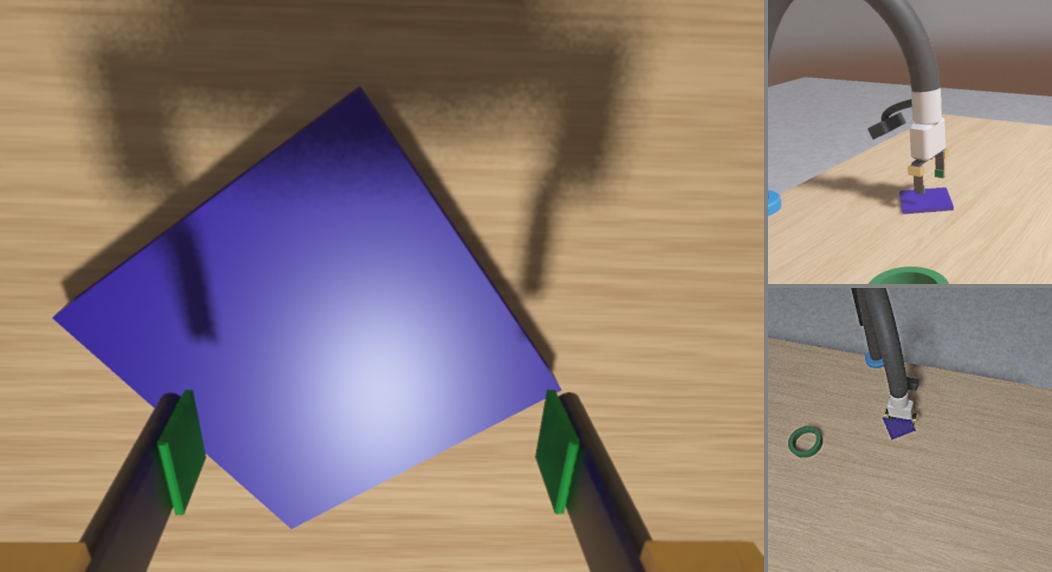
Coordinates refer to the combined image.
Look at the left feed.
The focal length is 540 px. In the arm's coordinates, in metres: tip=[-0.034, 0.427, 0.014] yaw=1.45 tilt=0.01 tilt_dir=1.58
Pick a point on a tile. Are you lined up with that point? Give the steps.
Tile: pixel (317, 321)
Spot straight below the gripper: (371, 365)
Error right in the picture ≈ -0.013 m
Error up in the picture ≈ 0.013 m
Picture right, in the arm's axes = (cos(yaw), sin(yaw)) = (cos(1.45), sin(1.45)) = (0.121, 0.993)
Picture up, in the arm's axes = (-sin(yaw), cos(yaw)) = (-0.993, 0.121)
Move = error right × picture right + error up × picture up = -0.013 × (0.121, 0.993) + 0.013 × (-0.993, 0.121) = (-0.014, -0.011) m
Goal = tip + move = (-0.034, 0.427) + (-0.014, -0.011) = (-0.048, 0.416) m
Length of the move = √((-0.014)² + (-0.011)²) = 0.018 m
Lined up (within 0.02 m)? 0.018 < 0.02, so yes
